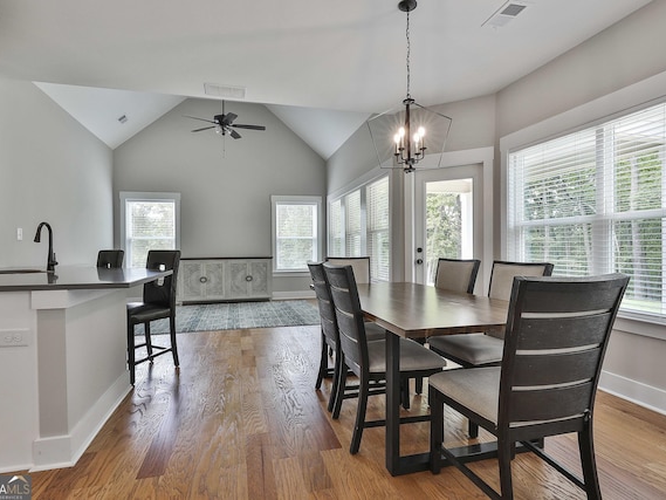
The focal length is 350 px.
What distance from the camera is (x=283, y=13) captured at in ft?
7.99

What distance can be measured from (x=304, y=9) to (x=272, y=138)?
5.12 meters

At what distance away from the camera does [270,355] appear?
357 cm

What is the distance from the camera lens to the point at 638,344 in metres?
2.51

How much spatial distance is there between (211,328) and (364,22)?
396cm

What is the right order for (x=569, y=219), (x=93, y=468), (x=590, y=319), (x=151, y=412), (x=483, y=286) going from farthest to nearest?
(x=483, y=286)
(x=569, y=219)
(x=151, y=412)
(x=93, y=468)
(x=590, y=319)

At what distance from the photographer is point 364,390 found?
6.03ft

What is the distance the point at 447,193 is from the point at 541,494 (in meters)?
3.16

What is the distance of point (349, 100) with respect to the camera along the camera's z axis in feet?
13.0

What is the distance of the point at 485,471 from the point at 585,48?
3167mm

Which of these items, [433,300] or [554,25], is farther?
[554,25]

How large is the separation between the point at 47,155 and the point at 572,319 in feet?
17.0

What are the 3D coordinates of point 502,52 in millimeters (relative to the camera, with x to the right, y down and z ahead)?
(1424, -1659, 2982)

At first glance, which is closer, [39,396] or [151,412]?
[39,396]

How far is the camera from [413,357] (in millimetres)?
1874

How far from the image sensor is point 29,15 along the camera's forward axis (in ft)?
7.87

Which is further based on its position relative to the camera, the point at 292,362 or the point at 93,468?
the point at 292,362

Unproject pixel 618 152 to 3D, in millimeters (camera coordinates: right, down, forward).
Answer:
(2111, -718, 2632)

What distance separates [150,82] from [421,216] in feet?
10.5

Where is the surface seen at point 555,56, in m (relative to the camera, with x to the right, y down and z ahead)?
(1.92, -1.67, 3.07)

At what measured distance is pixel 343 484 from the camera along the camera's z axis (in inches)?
63.4

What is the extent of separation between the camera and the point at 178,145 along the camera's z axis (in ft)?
22.7

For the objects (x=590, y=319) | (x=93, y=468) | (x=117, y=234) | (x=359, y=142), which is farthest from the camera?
(x=117, y=234)
